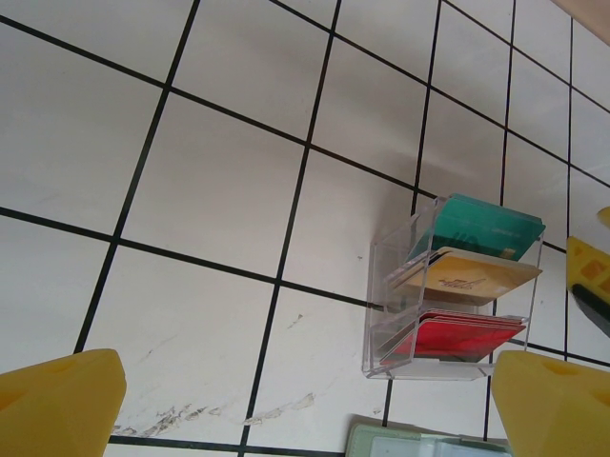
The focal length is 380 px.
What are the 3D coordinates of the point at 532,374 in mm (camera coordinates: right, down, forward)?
(49, 31, 80)

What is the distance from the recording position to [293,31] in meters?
0.279

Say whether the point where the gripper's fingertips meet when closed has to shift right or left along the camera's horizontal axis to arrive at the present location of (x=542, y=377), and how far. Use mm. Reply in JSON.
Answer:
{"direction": "right", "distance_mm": 48}

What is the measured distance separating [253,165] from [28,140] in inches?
4.89

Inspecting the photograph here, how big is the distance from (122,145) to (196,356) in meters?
0.130

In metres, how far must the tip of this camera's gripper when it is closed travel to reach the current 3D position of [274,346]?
0.150

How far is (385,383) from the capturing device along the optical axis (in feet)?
0.874

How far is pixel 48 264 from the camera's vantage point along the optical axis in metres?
0.193

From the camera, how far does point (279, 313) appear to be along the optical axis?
0.793 ft

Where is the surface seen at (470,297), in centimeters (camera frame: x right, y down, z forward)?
(12.1, 4.8, 27.2)

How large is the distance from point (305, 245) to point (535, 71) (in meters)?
0.342

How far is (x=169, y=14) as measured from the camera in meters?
0.241

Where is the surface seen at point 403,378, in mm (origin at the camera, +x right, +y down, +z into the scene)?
(73, 107, 271)

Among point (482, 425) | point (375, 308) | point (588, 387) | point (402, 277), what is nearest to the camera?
point (588, 387)

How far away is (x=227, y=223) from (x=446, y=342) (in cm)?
16.3

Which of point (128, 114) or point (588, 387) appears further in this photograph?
point (128, 114)

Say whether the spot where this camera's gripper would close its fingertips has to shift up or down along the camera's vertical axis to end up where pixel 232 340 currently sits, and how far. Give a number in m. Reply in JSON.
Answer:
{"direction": "down", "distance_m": 0.032}

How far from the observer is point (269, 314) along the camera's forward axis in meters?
0.239

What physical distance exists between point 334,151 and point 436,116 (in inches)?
4.51

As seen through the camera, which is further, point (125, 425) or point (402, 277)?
point (402, 277)

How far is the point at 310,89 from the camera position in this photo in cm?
27.8

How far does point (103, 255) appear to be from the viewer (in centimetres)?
20.5

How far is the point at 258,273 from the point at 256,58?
150 mm

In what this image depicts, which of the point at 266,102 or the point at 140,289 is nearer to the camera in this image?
the point at 140,289

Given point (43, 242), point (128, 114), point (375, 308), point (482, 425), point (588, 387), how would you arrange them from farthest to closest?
1. point (482, 425)
2. point (375, 308)
3. point (128, 114)
4. point (43, 242)
5. point (588, 387)

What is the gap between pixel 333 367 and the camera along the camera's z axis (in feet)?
0.826

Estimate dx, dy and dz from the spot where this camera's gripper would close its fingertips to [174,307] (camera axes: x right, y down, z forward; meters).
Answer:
(-0.075, 0.010, 0.122)
